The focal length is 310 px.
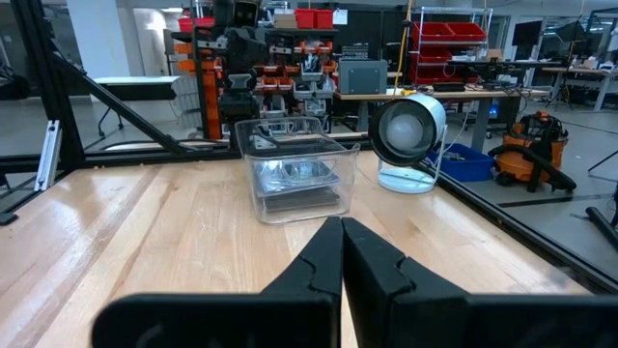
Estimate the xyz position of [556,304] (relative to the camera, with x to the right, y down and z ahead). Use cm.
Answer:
(2.8, 1.4, 3.5)

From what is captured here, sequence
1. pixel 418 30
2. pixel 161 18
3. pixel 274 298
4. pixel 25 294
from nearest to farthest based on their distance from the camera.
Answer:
pixel 274 298 < pixel 25 294 < pixel 418 30 < pixel 161 18

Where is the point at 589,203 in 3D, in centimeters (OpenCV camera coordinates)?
(203.7, 19.5, 226.3)

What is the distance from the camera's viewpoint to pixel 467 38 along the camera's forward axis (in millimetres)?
3361

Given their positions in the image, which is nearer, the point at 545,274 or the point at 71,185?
the point at 545,274

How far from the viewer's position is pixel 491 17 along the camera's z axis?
4.192 meters

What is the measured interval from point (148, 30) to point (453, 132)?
4091 millimetres

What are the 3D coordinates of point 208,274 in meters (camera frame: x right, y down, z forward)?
(-0.117, 0.111, 0.355)

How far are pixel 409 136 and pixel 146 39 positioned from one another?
467.1cm

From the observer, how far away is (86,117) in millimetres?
3648

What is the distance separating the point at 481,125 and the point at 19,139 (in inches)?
172.67

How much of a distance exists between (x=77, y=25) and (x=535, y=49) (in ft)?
17.948

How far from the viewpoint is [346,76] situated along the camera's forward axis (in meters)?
2.230

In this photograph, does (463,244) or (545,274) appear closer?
(545,274)

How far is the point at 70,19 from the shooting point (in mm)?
3836

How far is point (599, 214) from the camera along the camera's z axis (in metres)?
2.046

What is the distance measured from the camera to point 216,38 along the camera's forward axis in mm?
550

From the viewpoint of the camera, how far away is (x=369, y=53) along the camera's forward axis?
3.624 meters

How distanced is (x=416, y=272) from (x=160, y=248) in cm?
40.3

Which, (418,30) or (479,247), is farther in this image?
(418,30)

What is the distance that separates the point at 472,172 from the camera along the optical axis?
257.5 centimetres

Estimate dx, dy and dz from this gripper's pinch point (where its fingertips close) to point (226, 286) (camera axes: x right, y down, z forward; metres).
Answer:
(-0.102, 0.100, 0.227)

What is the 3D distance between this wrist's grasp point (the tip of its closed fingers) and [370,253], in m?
0.033

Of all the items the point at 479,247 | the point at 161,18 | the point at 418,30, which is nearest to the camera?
the point at 479,247

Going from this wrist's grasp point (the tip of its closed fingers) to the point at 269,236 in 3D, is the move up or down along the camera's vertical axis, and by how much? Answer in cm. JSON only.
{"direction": "down", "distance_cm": 6.3}

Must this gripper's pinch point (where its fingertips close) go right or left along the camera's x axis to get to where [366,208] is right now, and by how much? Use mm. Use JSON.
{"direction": "right", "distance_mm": 78}

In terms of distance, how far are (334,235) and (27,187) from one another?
72.6 centimetres
